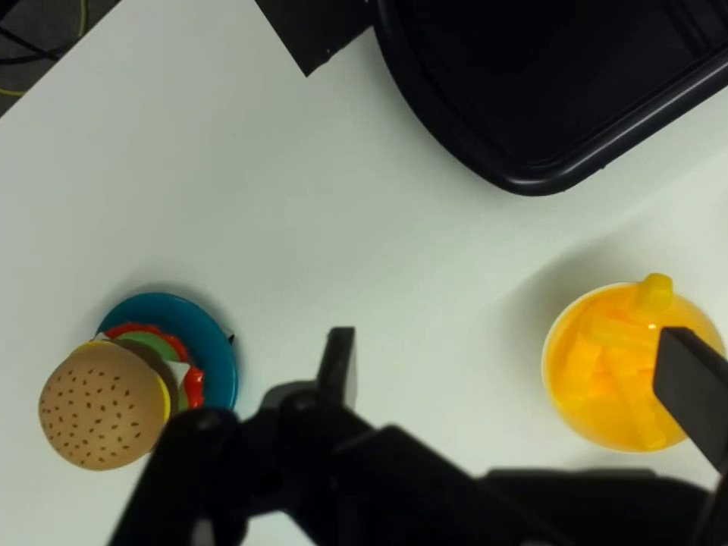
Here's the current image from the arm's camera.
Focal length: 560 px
Prompt: How far is the toy burger near <105, 405> from me, looking through this camera?
1: 28.7 cm
2: 2.7 cm
3: 6.0 cm
4: 13.1 cm
Response: 1

Prompt: depth from camera for the surface at <197, 441>
1: 60.7 cm
2: 18.7 cm
3: 10.4 cm
4: 33.7 cm
Response: 3

Prompt: Let me know the depth of the surface at <349, 388>.
1: 13.5 cm
2: 24.8 cm
Response: 1

Prompt: What's the distance from my viewpoint to the teal dish near <215, 356>?
1: 16.5 cm
2: 23.3 cm
3: 46.3 cm
4: 32.8 cm
Response: 4

Prompt: Depth comparison between the surface at <28, 350> and the small pale bowl near <550, 353>: which is farther?
1: the small pale bowl near <550, 353>
2: the surface at <28, 350>
Response: 2

